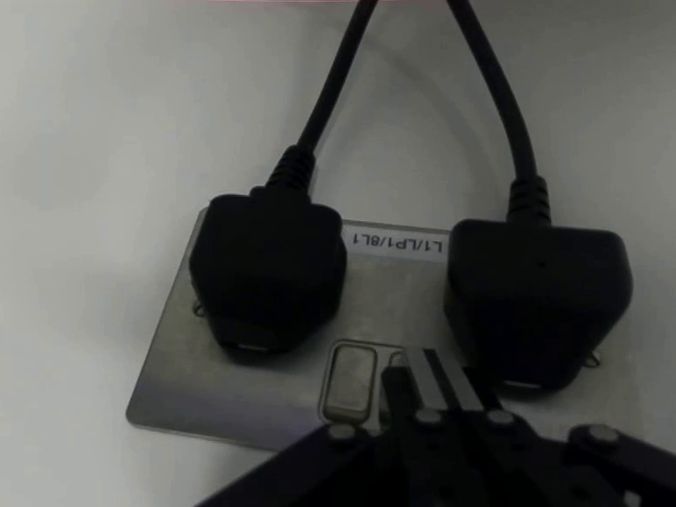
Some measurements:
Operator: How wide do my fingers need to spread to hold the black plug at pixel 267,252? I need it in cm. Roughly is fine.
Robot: I'd say 5 cm.
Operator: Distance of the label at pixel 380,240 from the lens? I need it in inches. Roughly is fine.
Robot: Depth: 8 in.
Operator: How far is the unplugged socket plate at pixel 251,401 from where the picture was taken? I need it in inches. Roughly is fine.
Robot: 7 in from the camera.
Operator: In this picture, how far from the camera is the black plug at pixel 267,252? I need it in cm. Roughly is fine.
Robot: Estimated at 18 cm.
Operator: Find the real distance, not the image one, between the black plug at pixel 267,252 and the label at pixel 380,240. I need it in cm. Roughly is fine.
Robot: About 5 cm apart.
